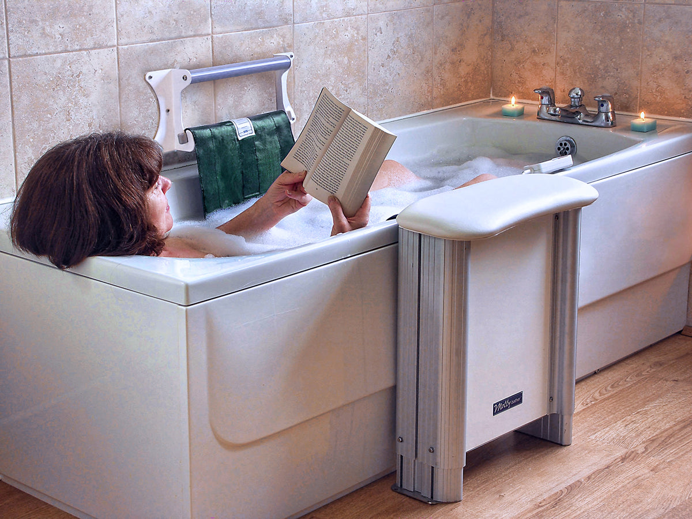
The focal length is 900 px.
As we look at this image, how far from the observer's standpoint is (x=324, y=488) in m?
1.70

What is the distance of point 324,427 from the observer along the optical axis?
5.42ft

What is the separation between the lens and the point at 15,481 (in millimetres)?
1812

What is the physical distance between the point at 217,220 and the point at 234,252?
271 mm

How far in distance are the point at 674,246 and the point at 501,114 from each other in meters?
0.70

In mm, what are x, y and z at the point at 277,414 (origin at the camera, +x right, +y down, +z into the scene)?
(-118, 267, 1543)

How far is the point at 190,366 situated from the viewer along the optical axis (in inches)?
55.0

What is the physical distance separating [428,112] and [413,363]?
4.26ft

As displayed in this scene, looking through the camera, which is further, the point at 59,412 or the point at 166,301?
the point at 59,412

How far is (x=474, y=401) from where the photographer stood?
1.72 meters

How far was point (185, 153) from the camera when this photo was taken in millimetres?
2219

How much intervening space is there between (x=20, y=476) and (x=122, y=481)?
34 cm

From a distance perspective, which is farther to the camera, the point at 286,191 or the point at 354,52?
the point at 354,52

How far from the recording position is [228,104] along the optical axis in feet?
7.39

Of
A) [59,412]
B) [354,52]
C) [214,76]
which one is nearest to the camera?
[59,412]

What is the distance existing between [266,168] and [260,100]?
0.21 m

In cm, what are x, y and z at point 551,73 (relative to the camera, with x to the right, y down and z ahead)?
(64, -58, 282)

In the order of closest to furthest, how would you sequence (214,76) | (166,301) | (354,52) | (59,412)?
(166,301)
(59,412)
(214,76)
(354,52)

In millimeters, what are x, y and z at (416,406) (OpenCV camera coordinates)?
(133, 278, 1703)

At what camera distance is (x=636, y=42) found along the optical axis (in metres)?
2.58

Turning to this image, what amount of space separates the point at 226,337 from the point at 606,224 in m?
1.10

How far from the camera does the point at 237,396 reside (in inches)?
58.2

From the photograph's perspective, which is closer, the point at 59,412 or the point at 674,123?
the point at 59,412
